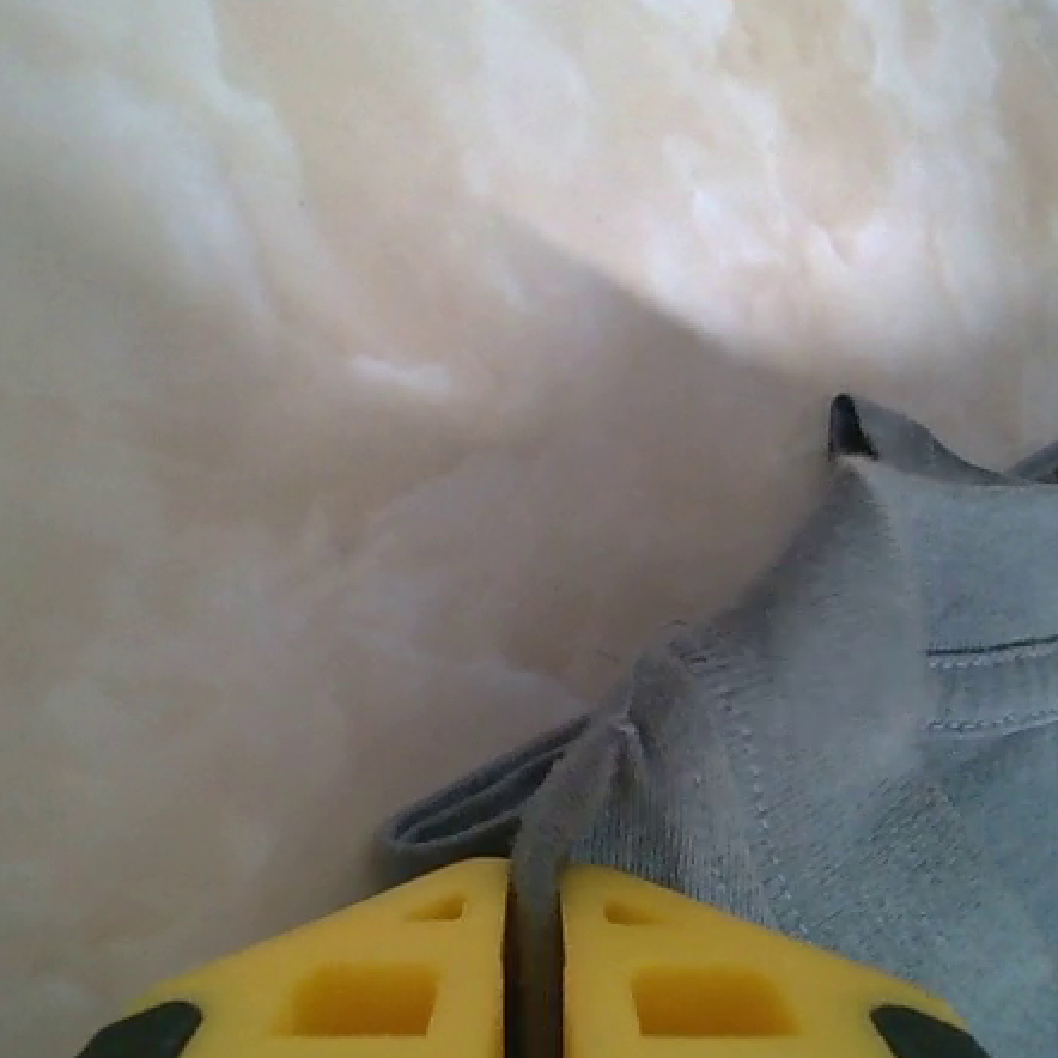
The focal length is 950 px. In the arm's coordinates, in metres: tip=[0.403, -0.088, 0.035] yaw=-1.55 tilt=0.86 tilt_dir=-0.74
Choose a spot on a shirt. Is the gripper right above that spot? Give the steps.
Shirt: pixel (975, 798)
Spot straight below the gripper: (431, 878)
Error right in the image ≈ 0.074 m
Error up in the image ≈ 0.006 m
Image right, in the arm's axes = (cos(yaw), sin(yaw)) = (cos(-1.55), sin(-1.55)) = (0.021, -1.000)
Image up, in the arm's axes = (-sin(yaw), cos(yaw)) = (1.000, 0.021)
Move = error right * image right + error up * image up = 0.074 * (0.021, -1.000) + 0.006 * (1.000, 0.021) = (0.008, -0.074) m
New position = tip + move = (0.403, -0.088) + (0.008, -0.074) = (0.411, -0.162) m
Distance to move = sqrt(0.008^2 + (-0.074)^2) = 0.074 m
Lined up (within 0.02 m)? 0.074 >= 0.02, so no
